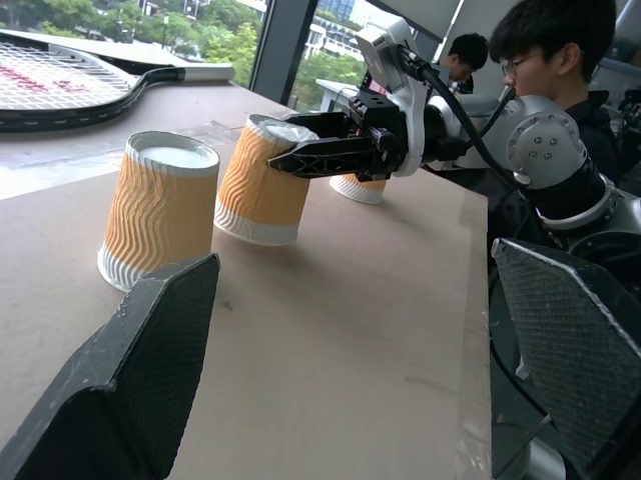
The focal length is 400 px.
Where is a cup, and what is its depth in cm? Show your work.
Pixel: (158, 225)
Opposite edges: (113, 203), (211, 228)
Apparent span = √((211 − 113)² + (228 − 203)²) = 101 px
Actual span ≈ 5.7 cm
Distance = focal length × actual span ÷ apparent span = 400 × 5.7 ÷ 101 = 22.6 cm
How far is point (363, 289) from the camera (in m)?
0.318
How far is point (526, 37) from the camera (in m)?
0.850
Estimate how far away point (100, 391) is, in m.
0.055
